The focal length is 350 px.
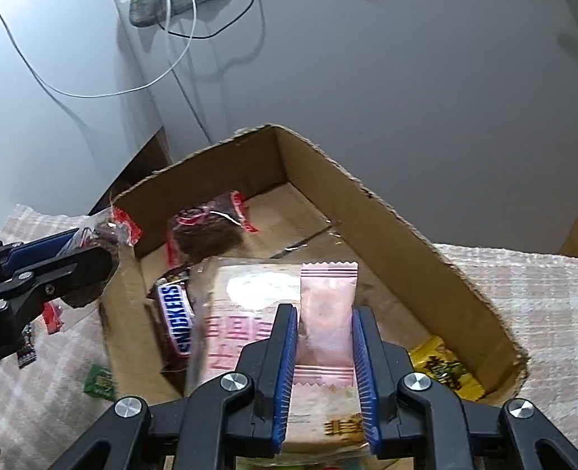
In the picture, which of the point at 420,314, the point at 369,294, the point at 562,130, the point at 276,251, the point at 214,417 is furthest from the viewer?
the point at 562,130

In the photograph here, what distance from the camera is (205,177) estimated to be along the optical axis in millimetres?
277

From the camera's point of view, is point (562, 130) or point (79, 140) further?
point (79, 140)

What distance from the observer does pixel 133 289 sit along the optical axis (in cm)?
23.6

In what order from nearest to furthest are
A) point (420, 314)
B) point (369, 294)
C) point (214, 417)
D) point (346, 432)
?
point (214, 417)
point (346, 432)
point (420, 314)
point (369, 294)

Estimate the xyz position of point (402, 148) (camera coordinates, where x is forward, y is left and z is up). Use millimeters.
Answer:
(600, -208, 161)

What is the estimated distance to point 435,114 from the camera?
52.7 cm

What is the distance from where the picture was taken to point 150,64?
62.5 centimetres

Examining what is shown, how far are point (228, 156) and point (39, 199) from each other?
42.7 centimetres

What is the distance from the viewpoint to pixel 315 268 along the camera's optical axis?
5.28 inches

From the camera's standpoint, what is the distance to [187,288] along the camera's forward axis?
22.7 centimetres

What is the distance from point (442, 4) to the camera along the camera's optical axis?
15.16 inches

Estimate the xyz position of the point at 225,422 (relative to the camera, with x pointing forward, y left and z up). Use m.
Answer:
(0.068, 0.015, -0.041)

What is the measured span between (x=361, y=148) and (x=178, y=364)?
53.8 cm

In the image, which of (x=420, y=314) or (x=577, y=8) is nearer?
(x=420, y=314)

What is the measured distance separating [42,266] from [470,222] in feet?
2.439

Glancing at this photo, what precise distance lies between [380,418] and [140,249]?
0.259 metres

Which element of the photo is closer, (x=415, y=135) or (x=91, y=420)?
(x=91, y=420)

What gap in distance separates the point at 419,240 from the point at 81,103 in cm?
62.6

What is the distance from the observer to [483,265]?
0.216m

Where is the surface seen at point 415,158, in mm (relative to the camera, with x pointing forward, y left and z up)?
(606, -236, 144)

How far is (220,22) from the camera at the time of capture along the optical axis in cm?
51.9

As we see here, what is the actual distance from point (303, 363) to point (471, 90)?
53.6cm
